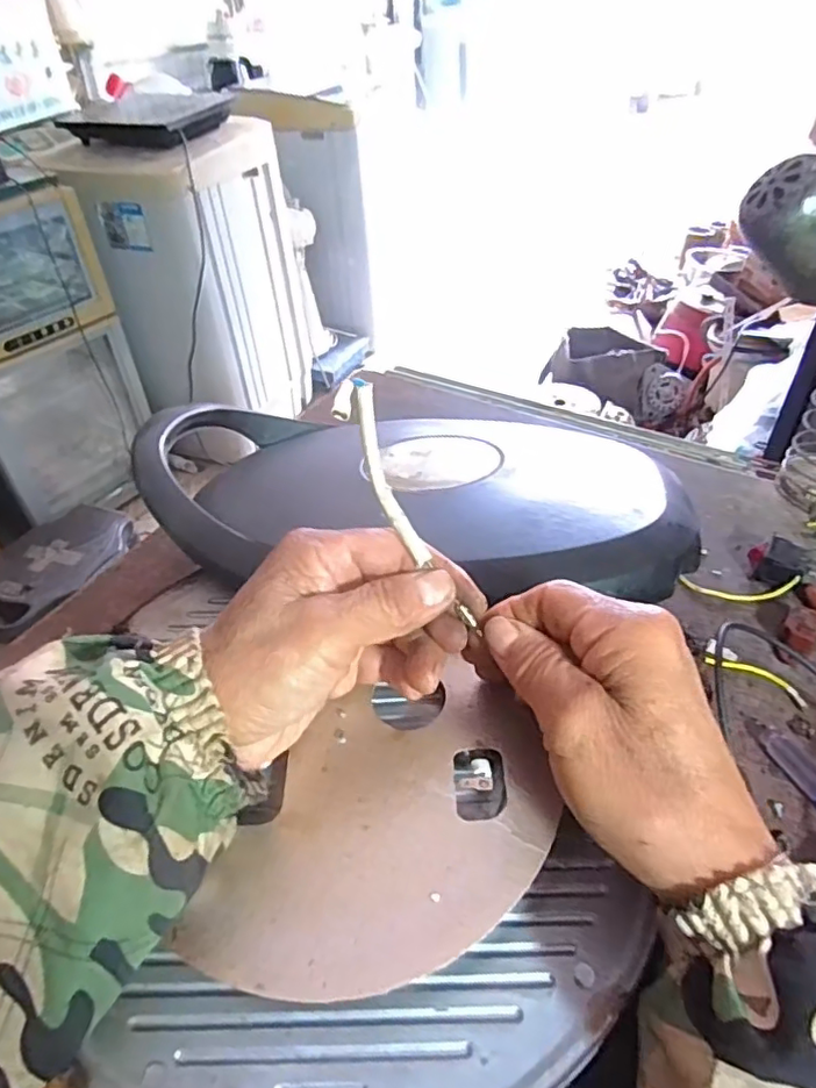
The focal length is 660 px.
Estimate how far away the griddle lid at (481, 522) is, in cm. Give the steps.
Edge pixels: (136, 488), (699, 526)
Actual span ~ 38.1 cm
Span in pixels = sqrt((699 - 136)**2 + (526 - 488)**2) = 564 px
Distance = focal length * actual span / span in pixels = 660 * 38.1 / 564 = 44.6 cm
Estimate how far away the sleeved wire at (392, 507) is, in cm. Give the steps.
Edge pixels: (357, 378), (470, 631)
Actual span ~ 11.7 cm
Span in pixels = sqrt((470 - 357)**2 + (631 - 378)**2) = 277 px
Distance = focal length * actual span / span in pixels = 660 * 11.7 / 277 = 27.9 cm
